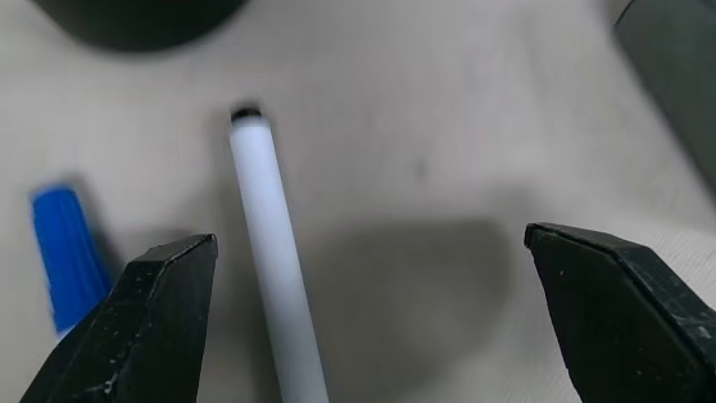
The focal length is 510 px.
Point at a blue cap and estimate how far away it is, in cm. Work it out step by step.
Location: (66, 257)
Edges: (44, 262), (96, 251)
Size in the image = √((96 − 44)² + (262 − 251)²) = 53 px
Actual size ≈ 1.1 cm
Depth = focal length × actual size ÷ size in the image = 510 × 1.1 ÷ 53 = 10.6 cm
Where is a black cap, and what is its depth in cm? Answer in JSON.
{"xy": [247, 113], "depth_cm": 11.7}
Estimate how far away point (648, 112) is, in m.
0.120
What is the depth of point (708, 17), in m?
0.105
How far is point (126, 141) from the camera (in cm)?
12.0
